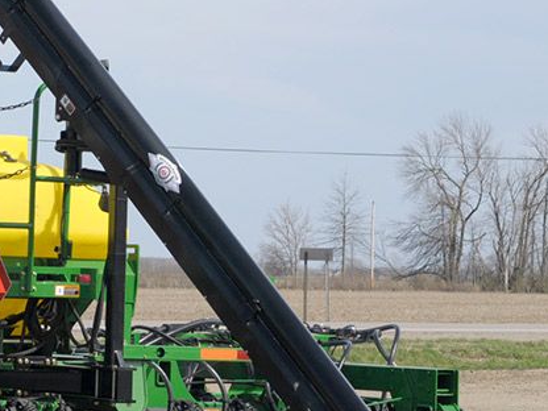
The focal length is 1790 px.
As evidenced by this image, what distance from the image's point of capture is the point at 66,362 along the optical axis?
39.4 feet

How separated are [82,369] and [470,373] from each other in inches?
804

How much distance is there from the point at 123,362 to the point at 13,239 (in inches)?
46.8

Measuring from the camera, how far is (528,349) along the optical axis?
1473 inches

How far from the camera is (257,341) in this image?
32.4 ft

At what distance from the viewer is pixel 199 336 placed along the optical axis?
14.4m

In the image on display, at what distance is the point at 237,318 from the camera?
9.95 m

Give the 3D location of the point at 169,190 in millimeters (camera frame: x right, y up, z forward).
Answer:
(-595, 86, 10189)

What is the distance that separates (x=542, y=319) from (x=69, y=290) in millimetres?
48054

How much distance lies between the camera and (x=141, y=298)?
65464mm

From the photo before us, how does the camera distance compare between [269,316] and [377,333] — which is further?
[377,333]

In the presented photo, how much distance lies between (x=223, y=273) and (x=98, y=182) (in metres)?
1.30

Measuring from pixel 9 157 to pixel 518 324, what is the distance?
139 feet

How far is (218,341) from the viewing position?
47.3 ft

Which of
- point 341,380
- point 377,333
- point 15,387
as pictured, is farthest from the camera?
point 377,333

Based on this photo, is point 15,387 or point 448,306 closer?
point 15,387

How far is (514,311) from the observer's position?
63.6 metres

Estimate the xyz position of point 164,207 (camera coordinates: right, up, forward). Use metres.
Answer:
(-0.63, -0.01, 10.21)

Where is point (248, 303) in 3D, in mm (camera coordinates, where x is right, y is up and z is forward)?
(-143, -545, 9961)

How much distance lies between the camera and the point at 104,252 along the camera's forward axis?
1240cm

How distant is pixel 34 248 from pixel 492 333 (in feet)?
111

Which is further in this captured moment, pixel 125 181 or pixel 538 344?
pixel 538 344

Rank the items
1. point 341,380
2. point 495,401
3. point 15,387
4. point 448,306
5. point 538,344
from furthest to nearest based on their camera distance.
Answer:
point 448,306 → point 538,344 → point 495,401 → point 15,387 → point 341,380
